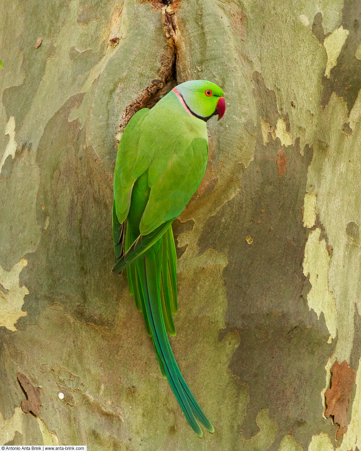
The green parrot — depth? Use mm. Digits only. 588
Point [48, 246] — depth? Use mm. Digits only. 632
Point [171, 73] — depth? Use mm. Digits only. 638
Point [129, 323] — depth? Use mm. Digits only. 621
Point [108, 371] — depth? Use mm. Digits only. 625
